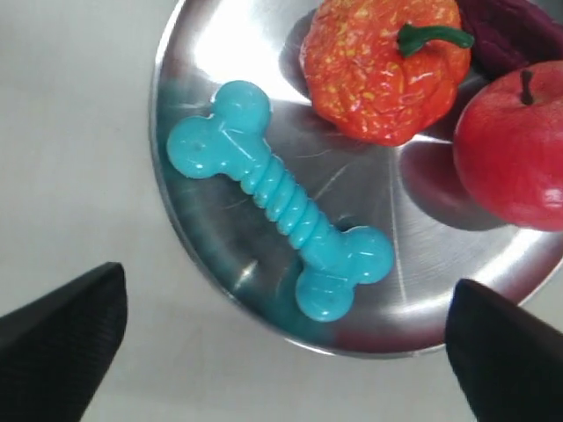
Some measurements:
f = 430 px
[request] which of the spot at pixel x=470, y=311 and the spot at pixel x=196, y=97 does the camera see from farther away
[reply] The spot at pixel x=196, y=97 is further.
[request] Tell me how far it is between the spot at pixel x=172, y=61 and the spot at pixel x=470, y=311. Use cm. Round it.
[reply] About 18 centimetres.
[request] In this picture, how far from the camera is the spot at pixel x=231, y=365? Use cm. Round it.
[reply] That's 25 centimetres.
[request] The spot at pixel x=172, y=61 is how far from the camera? Use cm. Round it.
[reply] Around 23 centimetres.
[request] What's the distance between the spot at pixel x=196, y=97 and the spot at pixel x=347, y=240? Use cm. Round it.
[reply] Just about 11 centimetres.
[request] distance from camera to the spot at pixel x=187, y=285? Use cm. Round it.
[reply] Around 25 centimetres.
